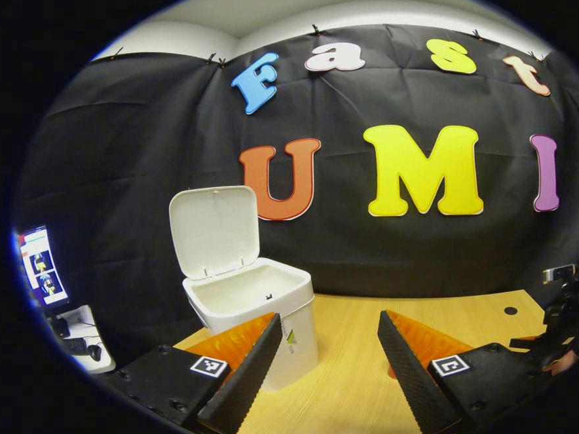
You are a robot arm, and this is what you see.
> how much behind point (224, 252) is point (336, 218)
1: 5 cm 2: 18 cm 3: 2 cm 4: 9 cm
2
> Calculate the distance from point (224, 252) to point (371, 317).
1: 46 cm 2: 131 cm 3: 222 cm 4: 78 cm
1
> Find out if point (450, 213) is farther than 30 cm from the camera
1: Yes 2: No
1
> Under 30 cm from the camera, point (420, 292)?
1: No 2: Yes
1
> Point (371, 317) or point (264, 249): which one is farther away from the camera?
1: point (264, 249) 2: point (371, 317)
1
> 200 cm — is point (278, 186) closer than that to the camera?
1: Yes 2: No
1
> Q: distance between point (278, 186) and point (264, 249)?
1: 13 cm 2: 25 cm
2
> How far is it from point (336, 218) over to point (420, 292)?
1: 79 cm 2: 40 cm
2
